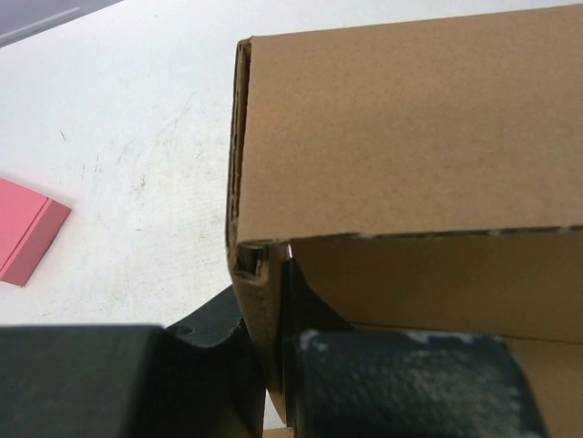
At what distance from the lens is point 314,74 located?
0.248ft

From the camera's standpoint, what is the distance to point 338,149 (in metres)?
0.06

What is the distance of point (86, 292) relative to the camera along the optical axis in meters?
0.30

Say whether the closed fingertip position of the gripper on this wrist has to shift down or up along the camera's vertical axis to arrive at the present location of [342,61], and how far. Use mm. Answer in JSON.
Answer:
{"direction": "up", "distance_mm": 52}

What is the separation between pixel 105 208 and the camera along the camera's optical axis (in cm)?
33.4

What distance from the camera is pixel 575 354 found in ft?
0.65

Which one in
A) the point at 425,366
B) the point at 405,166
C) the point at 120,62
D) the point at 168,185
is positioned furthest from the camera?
the point at 120,62

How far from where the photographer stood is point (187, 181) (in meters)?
0.32

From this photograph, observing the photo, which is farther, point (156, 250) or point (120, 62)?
point (120, 62)

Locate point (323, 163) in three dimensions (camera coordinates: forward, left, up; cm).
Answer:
(6.2, -0.6, 1.0)

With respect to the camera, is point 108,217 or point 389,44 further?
point 108,217

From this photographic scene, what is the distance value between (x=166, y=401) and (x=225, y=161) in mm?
301

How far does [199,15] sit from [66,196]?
24.7 centimetres

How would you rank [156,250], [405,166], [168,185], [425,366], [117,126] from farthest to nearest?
[117,126], [168,185], [156,250], [405,166], [425,366]

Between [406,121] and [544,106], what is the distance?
2.5 centimetres

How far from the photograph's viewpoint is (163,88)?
1.232 ft

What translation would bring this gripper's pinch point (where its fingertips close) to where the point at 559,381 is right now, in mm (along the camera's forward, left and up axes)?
(48, -155, -71)

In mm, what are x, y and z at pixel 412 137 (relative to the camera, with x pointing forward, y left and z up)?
(64, -22, 15)

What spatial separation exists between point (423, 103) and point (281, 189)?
32mm

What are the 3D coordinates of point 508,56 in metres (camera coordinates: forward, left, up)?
(0.071, -0.044, 0.034)

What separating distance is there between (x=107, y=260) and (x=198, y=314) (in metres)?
0.26

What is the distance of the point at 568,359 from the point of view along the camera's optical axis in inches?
7.76

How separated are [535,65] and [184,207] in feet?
0.92

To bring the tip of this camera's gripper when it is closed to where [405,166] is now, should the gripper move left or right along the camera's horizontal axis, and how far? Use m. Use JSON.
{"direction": "right", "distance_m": 0.025}

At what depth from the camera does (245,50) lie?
0.08 metres

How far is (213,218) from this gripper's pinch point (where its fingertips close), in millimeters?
165

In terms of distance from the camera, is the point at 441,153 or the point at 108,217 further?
the point at 108,217
